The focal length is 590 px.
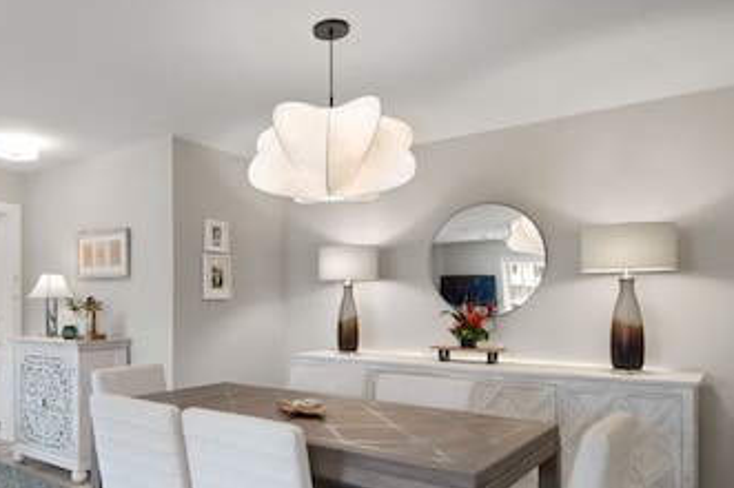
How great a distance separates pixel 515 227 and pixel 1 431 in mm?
4383

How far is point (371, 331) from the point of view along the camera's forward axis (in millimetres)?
4454

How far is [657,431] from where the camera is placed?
3127mm

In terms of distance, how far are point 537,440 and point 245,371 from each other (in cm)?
273

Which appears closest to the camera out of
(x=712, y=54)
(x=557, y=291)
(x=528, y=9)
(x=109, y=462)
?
(x=109, y=462)

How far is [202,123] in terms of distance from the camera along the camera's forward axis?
3702 millimetres

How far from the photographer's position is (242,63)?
2832mm

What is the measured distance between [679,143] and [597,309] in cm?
98

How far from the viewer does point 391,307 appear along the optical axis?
14.4 ft

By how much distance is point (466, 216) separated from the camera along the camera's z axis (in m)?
4.17

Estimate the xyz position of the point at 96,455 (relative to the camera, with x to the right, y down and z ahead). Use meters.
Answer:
(-1.11, 0.87, 2.18)

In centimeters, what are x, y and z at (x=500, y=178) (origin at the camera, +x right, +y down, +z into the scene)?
(80, -39, 411)

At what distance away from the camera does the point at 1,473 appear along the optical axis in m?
3.52

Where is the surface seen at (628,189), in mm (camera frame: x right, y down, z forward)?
(1418, -277, 3743)

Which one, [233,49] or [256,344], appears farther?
[256,344]

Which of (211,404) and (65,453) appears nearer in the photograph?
(211,404)

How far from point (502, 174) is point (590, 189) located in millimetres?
531

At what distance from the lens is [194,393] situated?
106 inches

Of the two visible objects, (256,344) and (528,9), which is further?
(256,344)

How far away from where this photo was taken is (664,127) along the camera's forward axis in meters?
3.69

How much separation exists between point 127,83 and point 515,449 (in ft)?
8.15

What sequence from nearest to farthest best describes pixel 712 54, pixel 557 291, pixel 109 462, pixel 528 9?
pixel 109 462, pixel 528 9, pixel 712 54, pixel 557 291

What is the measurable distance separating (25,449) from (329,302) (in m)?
2.53
